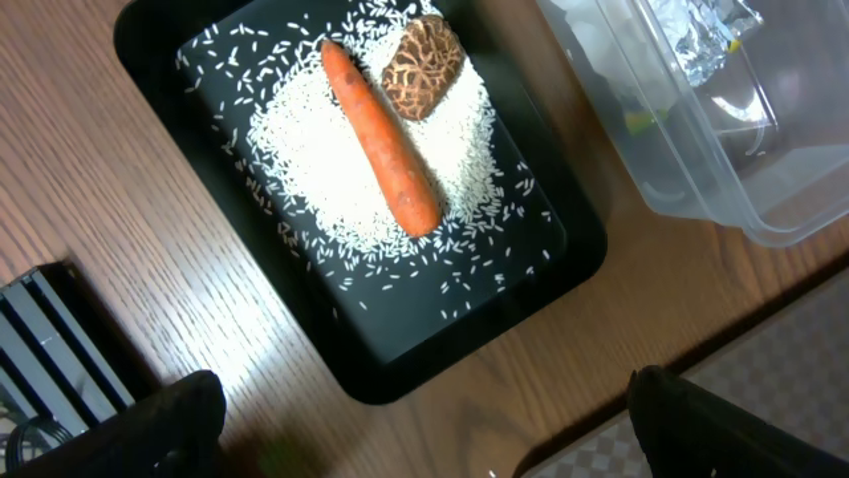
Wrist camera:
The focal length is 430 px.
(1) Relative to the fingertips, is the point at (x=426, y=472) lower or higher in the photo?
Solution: In the photo, the point at (x=426, y=472) appears lower than the fingertips.
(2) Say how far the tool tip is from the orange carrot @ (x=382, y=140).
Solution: Something like 19.5 cm.
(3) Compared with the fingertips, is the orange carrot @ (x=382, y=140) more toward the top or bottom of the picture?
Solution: The orange carrot @ (x=382, y=140) is nearer the top of the picture than the fingertips.
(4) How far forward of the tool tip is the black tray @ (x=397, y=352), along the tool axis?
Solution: Close to 16.3 cm.
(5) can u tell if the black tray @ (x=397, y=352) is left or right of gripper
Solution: Confirmed: left.
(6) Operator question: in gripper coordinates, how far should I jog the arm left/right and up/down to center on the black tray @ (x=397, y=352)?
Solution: Move 2.1 cm to the left and 12.9 cm down.
